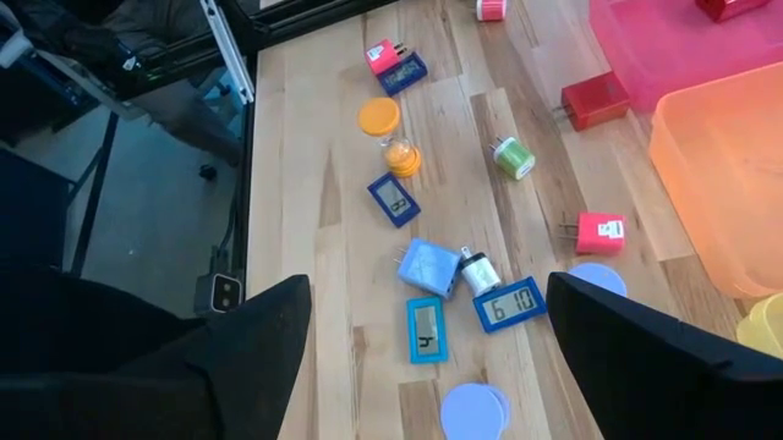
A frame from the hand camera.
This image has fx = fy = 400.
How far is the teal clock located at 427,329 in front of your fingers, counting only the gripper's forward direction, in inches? 9 in
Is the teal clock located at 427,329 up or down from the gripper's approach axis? down
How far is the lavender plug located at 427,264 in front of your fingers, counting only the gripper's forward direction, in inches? 10 in
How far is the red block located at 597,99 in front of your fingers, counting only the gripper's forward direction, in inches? 13 in
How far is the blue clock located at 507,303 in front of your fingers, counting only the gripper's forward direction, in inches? 9 in
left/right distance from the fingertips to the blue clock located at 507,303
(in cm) right 9 cm
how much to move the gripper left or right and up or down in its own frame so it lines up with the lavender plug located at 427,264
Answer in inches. right 1 in; down 5 in
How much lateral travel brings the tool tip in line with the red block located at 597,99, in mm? right 201 mm
